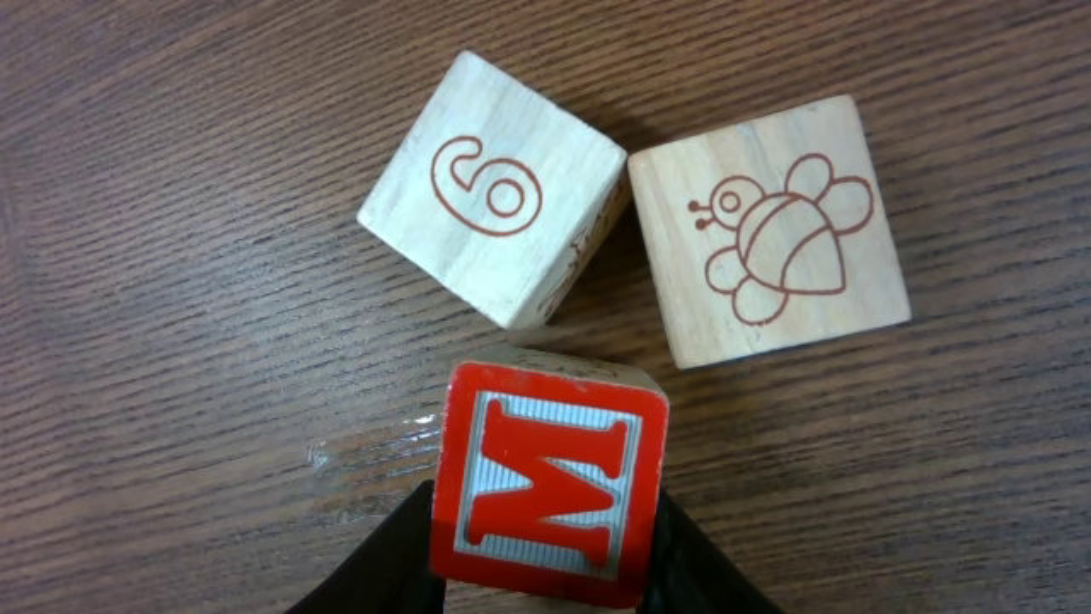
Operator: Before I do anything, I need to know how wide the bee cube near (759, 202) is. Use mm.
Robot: 29 mm.
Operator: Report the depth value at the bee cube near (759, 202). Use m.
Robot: 0.072 m.
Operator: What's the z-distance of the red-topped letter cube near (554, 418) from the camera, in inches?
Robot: 2.9 in.
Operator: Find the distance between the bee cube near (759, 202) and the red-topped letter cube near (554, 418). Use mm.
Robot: 39 mm.
